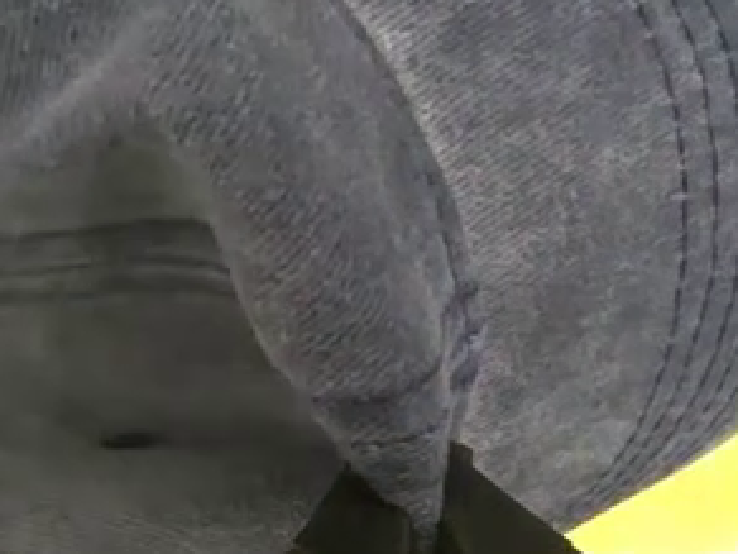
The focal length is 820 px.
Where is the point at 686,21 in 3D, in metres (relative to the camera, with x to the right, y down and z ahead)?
(0.042, -0.034, 0.114)

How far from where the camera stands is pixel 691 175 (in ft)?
0.39

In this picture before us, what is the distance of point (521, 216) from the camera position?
0.11 m

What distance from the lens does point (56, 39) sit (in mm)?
89

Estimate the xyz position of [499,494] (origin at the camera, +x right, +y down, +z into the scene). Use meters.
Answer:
(0.014, 0.023, 0.087)

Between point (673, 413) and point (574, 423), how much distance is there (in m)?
0.02

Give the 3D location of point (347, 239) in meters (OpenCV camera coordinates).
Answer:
(-0.002, -0.004, 0.085)

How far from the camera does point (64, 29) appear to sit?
3.49 inches

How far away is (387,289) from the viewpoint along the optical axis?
8.7cm

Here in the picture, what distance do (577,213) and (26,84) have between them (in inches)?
2.83

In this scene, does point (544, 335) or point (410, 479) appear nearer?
point (410, 479)

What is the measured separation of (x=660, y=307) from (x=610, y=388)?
14mm

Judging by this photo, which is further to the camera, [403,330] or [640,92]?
[640,92]

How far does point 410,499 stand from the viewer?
0.09 metres

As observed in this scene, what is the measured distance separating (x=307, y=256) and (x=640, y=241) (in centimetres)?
5.7

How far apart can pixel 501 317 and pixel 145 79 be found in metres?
0.06

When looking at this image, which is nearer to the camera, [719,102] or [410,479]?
[410,479]

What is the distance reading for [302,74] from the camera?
0.276ft

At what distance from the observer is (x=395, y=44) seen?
3.94 inches

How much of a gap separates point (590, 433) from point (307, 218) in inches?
2.66

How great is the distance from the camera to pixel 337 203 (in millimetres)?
85
